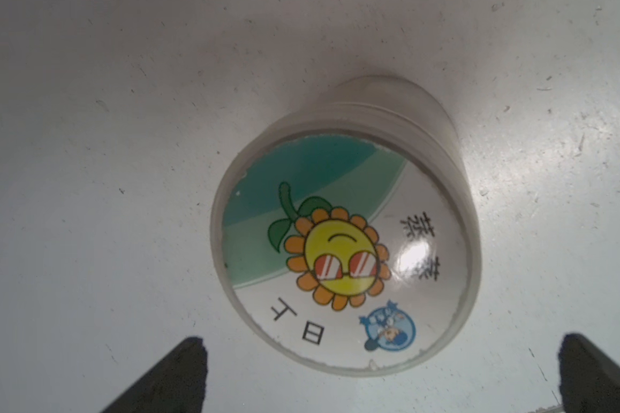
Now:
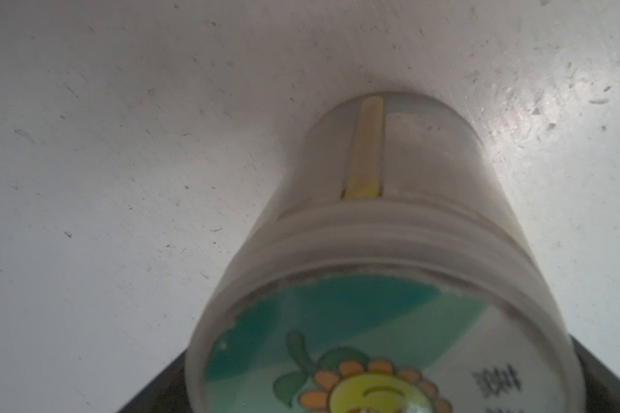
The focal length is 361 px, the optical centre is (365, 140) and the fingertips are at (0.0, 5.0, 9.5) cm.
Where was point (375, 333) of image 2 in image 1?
[335, 184]
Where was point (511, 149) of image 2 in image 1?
[475, 127]
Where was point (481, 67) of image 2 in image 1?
[448, 58]
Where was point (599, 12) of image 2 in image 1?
[537, 16]
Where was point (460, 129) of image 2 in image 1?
[428, 101]
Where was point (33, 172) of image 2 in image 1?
[104, 136]
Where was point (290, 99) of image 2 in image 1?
[303, 81]
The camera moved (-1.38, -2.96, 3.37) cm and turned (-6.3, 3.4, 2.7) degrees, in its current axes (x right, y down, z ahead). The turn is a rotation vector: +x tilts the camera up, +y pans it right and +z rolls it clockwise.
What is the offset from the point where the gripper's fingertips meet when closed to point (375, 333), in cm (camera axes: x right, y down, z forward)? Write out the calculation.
Match in image 1: (335, 184)
Lens distortion: small
Corrected for the turn = (335, 184) rotated by (6.3, -3.4, -2.7) degrees = (315, 146)
Disparity in y = 146 - 333 = -187 px
Pixels from centre = 146 - 140 = 6 px
Depth = (focal length * move down - pixels from centre * move ahead) / disparity = (361 * (-2.96) - 6 * 3.37) / (-187) = (-1068.56 - 20.22) / (-187) = -1088.78 / (-187) = 5.8 cm
Right of the camera ≈ 0.1 cm
Down from the camera ≈ 2.9 cm
From the fingertips = (right, down, depth) - fingertips = (0.1, 2.9, 5.8) - (0.0, 5.0, 9.5) = (0.1, -2.1, -3.7) cm
Between the fingers? no
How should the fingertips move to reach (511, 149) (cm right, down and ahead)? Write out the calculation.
Match in image 1: (475, 127)
Lens distortion: small
Corrected for the turn = (475, 127) rotated by (6.3, -3.4, -2.7) degrees = (451, 83)
Disparity in y = 83 - 149 = -66 px
Pixels from centre = 83 - 140 = -57 px
Depth = (focal length * move down - pixels from centre * move ahead) / disparity = (361 * (-2.96) - (-57) * 3.37) / (-66) = (-1068.56 - (-192.09)) / (-66) = -876.47 / (-66) = 13.3 cm
Right of the camera = (x - centre x) * depth / focal length = (511 - 365) * 13.3 / 361 = 5.4 cm
Down from the camera = (y - centre y) * depth / focal length = (149 - 140) * 13.3 / 361 = 0.3 cm
From the fingertips = (right, down, depth) - fingertips = (5.4, 0.3, 13.3) - (0.0, 5.0, 9.5) = (5.4, -4.7, 3.8) cm
Between the fingers? no
